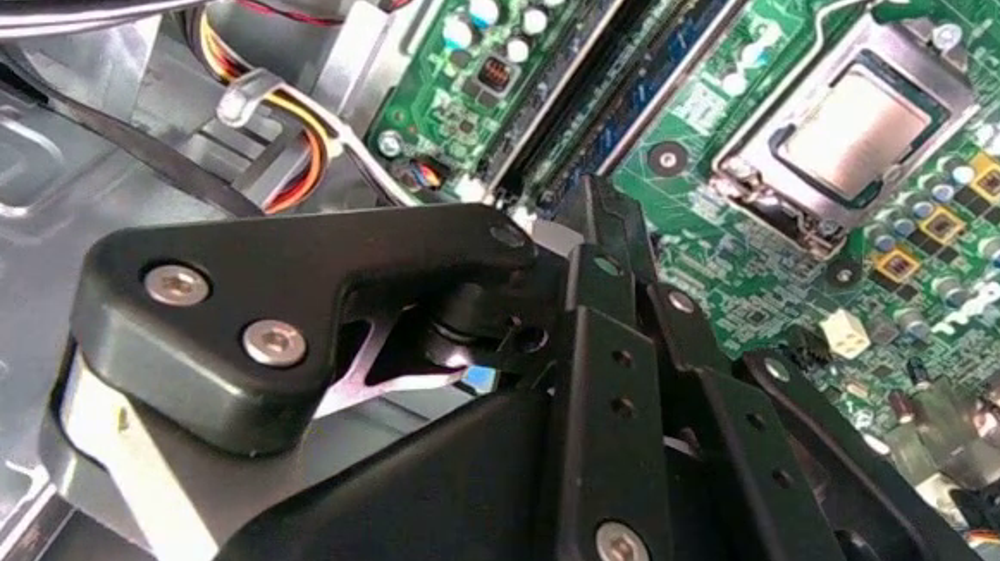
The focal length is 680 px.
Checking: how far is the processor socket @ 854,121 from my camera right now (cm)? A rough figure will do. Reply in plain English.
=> The processor socket @ 854,121 appears at a camera distance of 19 cm.
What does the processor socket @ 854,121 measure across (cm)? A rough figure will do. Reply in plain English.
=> The width of the processor socket @ 854,121 is 7 cm.
